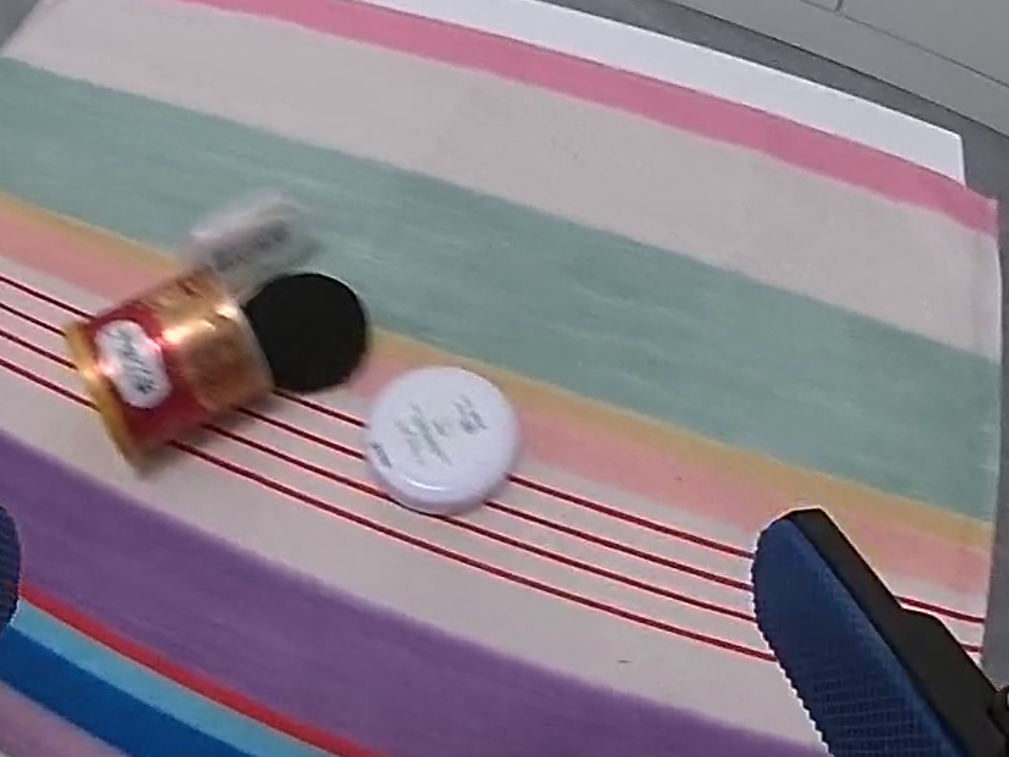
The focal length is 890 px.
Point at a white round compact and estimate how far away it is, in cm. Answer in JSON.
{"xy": [441, 428], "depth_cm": 32.1}
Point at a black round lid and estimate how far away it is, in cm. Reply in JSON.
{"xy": [304, 317], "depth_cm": 36.5}
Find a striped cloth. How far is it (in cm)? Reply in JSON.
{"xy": [513, 741], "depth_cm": 26.5}
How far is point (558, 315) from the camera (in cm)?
36.9
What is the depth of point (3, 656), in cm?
28.2
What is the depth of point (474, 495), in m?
0.309
